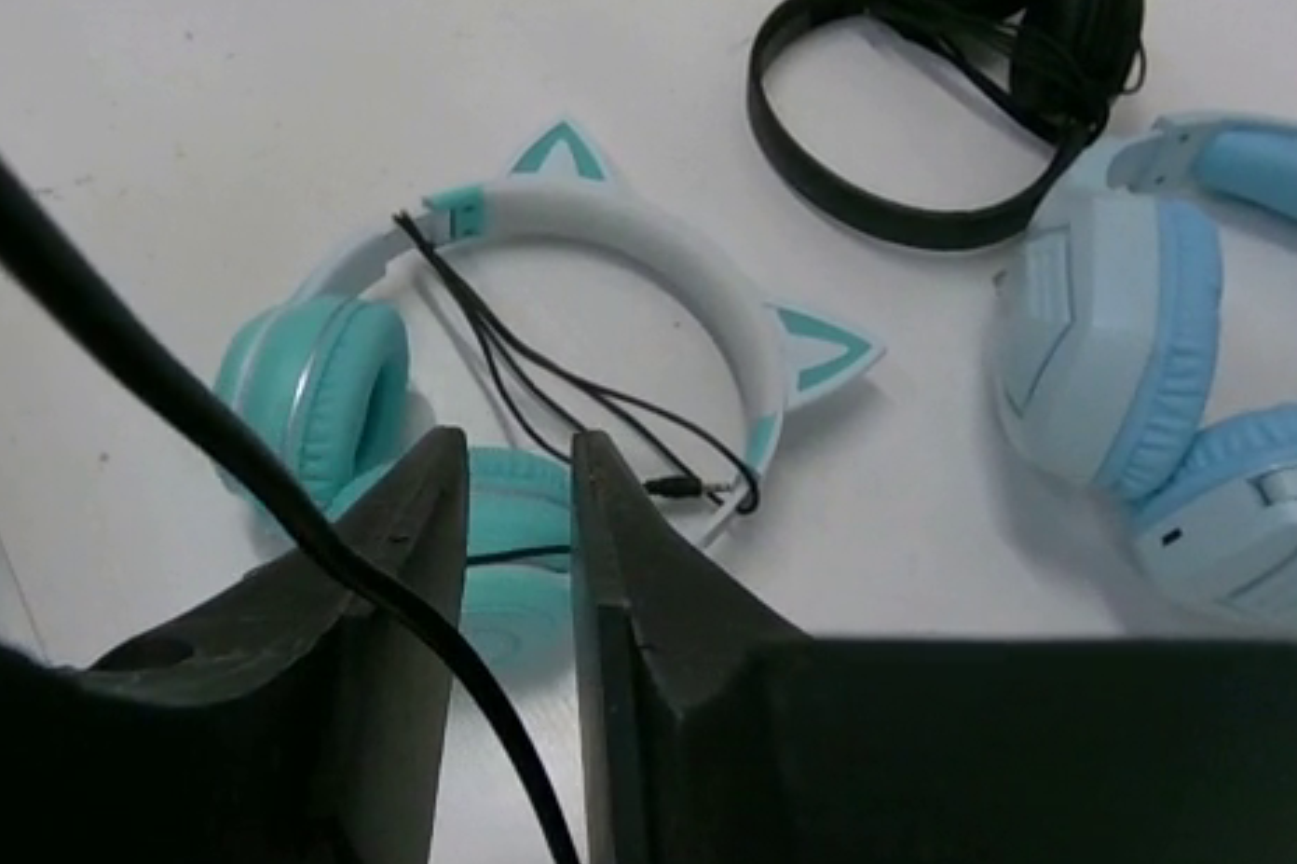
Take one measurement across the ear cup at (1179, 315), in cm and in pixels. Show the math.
Real span ~ 9.4 cm
Edges: (1139, 495), (1202, 214)
Span in the image = sqrt((1202 - 1139)**2 + (495 - 214)**2) = 288 px
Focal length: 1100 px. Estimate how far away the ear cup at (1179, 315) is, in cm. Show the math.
Depth = focal length * real span / span in the image = 1100 * 9.4 / 288 = 35.9 cm
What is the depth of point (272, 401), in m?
0.349
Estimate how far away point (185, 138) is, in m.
0.498
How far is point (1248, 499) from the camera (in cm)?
32.1
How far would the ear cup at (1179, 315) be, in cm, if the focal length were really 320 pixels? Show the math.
Depth = focal length * real span / span in the image = 320 * 9.4 / 288 = 10.4 cm
